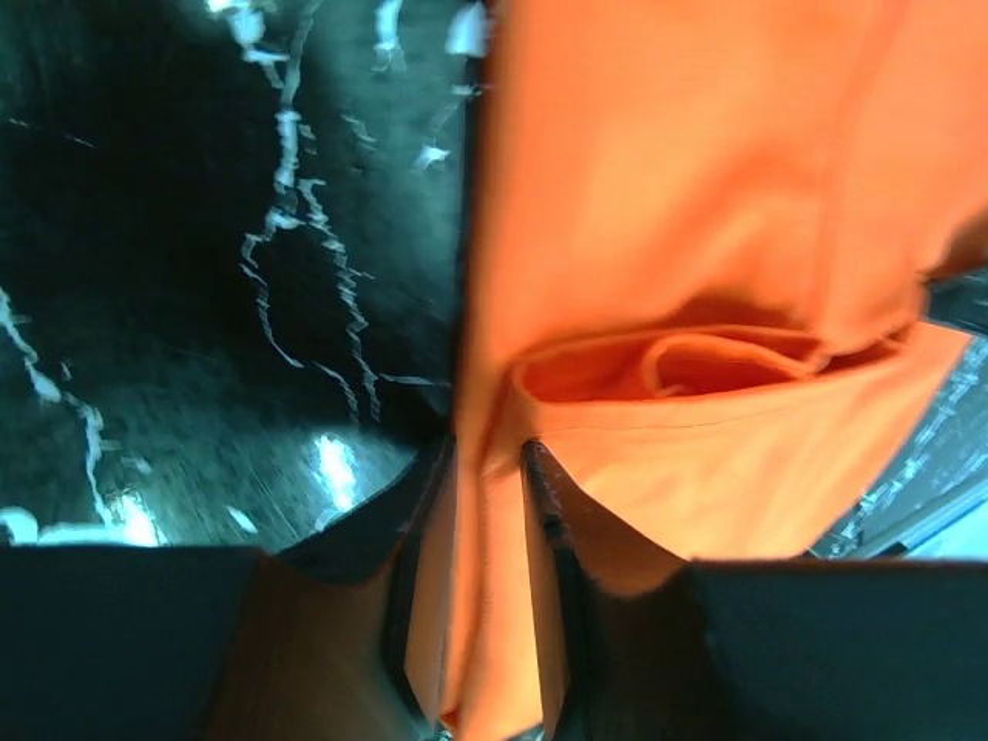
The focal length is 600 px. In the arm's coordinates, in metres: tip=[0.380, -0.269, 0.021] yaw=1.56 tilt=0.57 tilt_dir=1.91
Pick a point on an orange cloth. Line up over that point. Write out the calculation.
Orange cloth: at (726, 189)
Going straight down, the gripper lands at: (484, 449)
Error right in the picture ≈ 0.067 m
Error up in the picture ≈ 0.054 m
Picture right, in the arm's axes = (cos(yaw), sin(yaw)) = (cos(1.56), sin(1.56)) = (0.011, 1.000)
Picture up, in the arm's axes = (-sin(yaw), cos(yaw)) = (-1.000, 0.011)
Move = error right · picture right + error up · picture up = 0.067 · (0.011, 1.000) + 0.054 · (-1.000, 0.011) = (-0.053, 0.068) m
Target = tip + move = (0.380, -0.269) + (-0.053, 0.068) = (0.327, -0.201) m
Length of the move = √((-0.053)² + 0.068²) = 0.086 m
Lined up before moving (within 0.02 m)? 0.086 ≥ 0.02, so no
